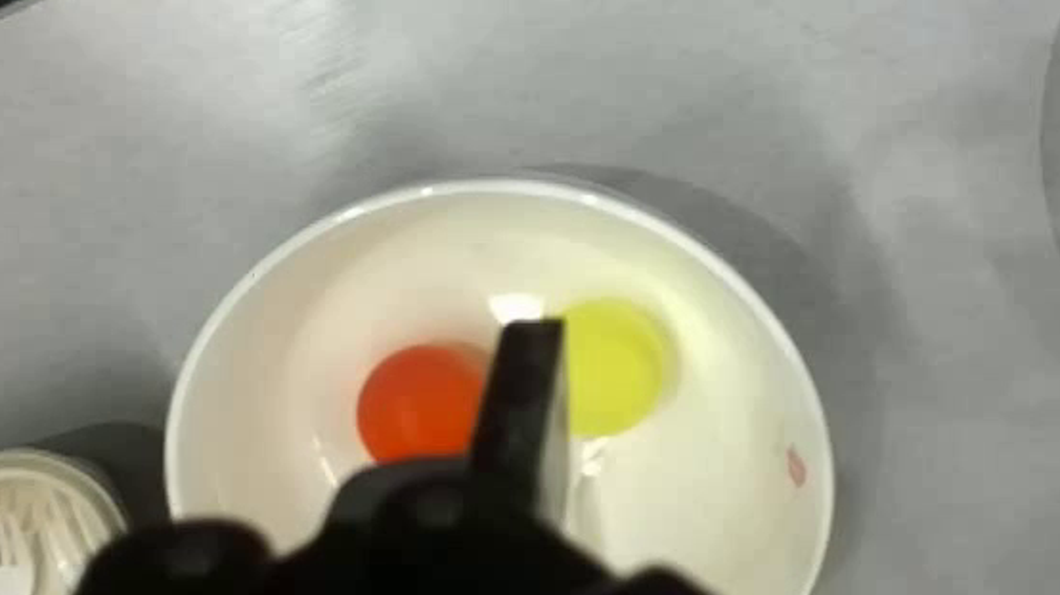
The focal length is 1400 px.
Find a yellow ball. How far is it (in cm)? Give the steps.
Pixel: (615, 347)
Endpoints: (617, 298), (622, 430)
Size in pixels = sqrt((622 - 617)^2 + (430 - 298)^2) = 132 px
Physical size ≈ 3.8 cm
Distance = focal length * physical size / size in pixels = 1400 * 3.8 / 132 = 40.3 cm
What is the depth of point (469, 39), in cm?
41.1
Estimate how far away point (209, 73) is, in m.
0.415
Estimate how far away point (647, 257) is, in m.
0.403
